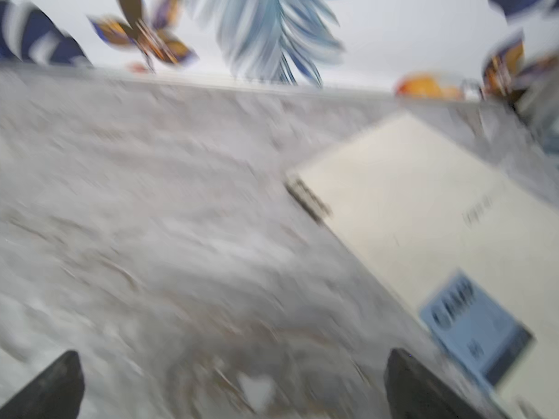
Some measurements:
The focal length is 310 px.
Estimate how far from the lens the CAMP notebook @ (478, 234) is. I need it in centimeters. -> 26.0 cm
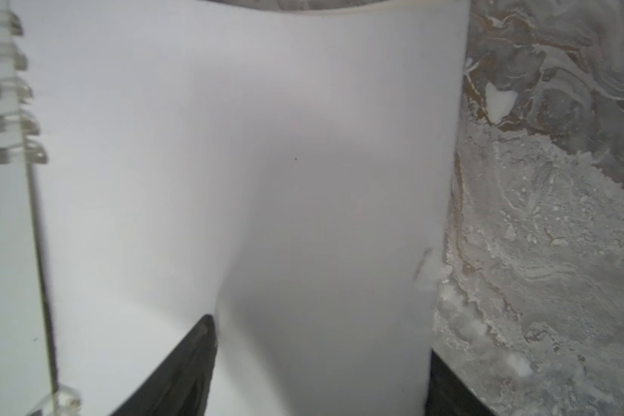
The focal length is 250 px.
Estimate how far from the lens the coil @ (2, 89) is. I need it in centimeters. -> 8.3 cm
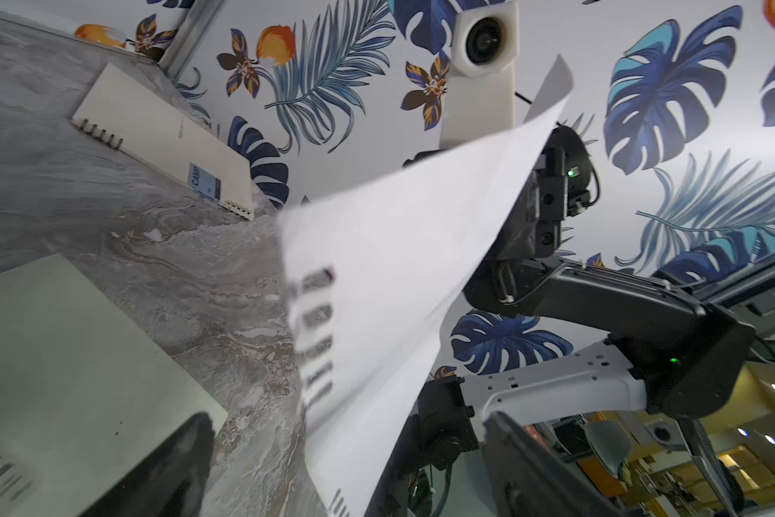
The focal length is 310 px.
Estimate how far from the lens the smaller notebook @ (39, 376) is. I need it in centimeters. -> 22.7 cm
